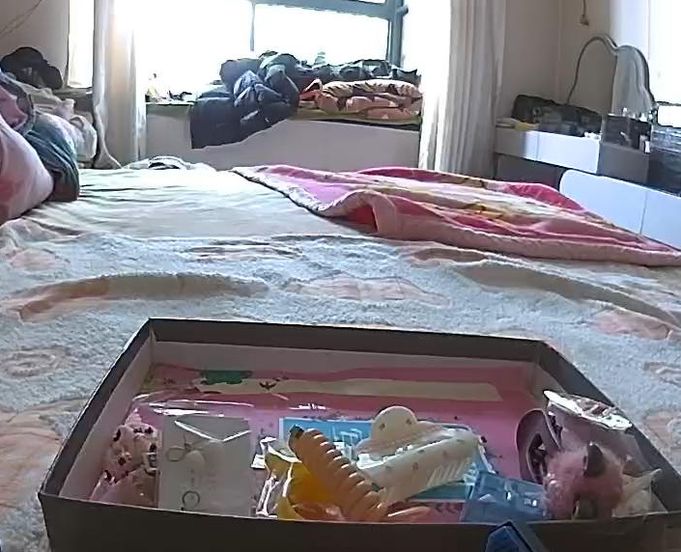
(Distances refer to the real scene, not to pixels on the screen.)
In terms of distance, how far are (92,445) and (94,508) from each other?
0.248ft

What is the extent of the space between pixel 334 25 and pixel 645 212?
214.3 cm

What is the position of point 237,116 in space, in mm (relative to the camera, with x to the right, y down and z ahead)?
(-471, -775, 2768)

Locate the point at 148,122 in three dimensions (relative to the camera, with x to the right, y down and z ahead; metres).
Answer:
(-0.892, -0.763, 2.703)

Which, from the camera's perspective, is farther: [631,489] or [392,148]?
[392,148]

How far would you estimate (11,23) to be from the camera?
2359 mm

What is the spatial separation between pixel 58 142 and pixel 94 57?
1.454 metres

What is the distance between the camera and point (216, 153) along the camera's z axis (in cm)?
279.9

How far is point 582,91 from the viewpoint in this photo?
299.1 cm

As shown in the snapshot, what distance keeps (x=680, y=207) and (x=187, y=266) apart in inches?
72.17

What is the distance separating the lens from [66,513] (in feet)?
0.639

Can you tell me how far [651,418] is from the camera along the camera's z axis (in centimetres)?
40.7

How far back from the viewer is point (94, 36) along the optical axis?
2.345 metres

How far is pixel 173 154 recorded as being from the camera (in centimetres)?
275.4

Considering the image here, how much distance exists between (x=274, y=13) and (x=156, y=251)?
2920mm

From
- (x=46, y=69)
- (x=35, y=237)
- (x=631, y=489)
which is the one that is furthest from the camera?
(x=46, y=69)

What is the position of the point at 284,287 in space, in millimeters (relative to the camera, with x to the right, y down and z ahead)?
(-58, 11, 622)

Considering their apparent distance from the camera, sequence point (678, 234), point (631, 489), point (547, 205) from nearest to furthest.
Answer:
point (631, 489), point (547, 205), point (678, 234)

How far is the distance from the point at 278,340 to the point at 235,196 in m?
0.877

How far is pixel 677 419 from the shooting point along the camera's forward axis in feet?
1.333

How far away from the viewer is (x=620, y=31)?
2.608 m

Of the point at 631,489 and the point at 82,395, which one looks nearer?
the point at 631,489

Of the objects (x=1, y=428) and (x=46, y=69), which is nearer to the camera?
(x=1, y=428)
